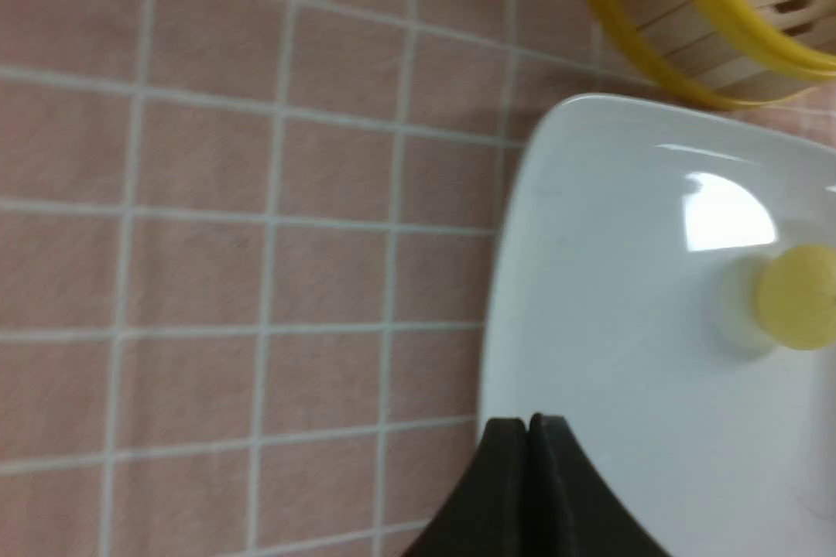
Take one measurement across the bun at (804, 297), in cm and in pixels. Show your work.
Actual span ≈ 5.3 cm
Edges: (797, 349), (812, 244)
Apparent span = √((812 - 797)² + (349 - 244)²) = 106 px
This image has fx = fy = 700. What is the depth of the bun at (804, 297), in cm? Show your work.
Distance from the camera = focal length × actual span / apparent span = 700 × 5.3 / 106 = 35.0 cm
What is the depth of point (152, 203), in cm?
24.2
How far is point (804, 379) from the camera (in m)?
0.39
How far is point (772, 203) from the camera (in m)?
0.38
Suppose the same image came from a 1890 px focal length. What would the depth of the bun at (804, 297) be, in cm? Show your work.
Distance from the camera = focal length × actual span / apparent span = 1890 × 5.3 / 106 = 94.5 cm
